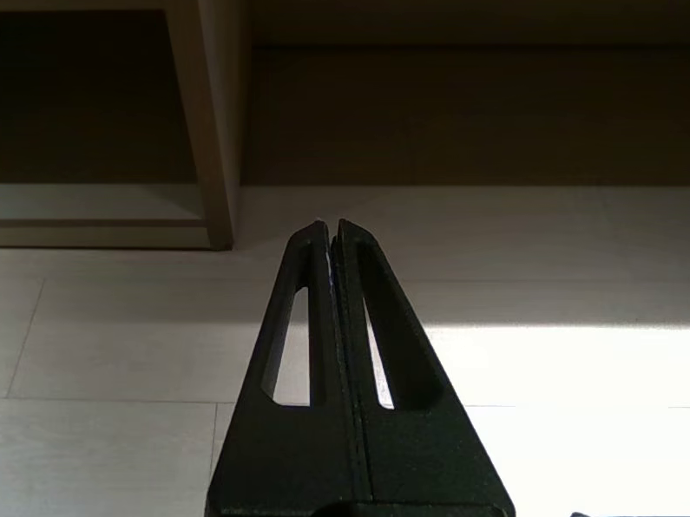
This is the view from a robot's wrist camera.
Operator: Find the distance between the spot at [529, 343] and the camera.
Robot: 82.2 centimetres
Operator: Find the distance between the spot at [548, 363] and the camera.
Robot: 80.9 centimetres
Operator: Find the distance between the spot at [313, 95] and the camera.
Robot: 108.4 centimetres
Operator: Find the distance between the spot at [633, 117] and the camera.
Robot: 109.7 centimetres
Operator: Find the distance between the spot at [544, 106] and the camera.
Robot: 110.0 centimetres
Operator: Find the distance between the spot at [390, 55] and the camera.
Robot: 116.2 centimetres
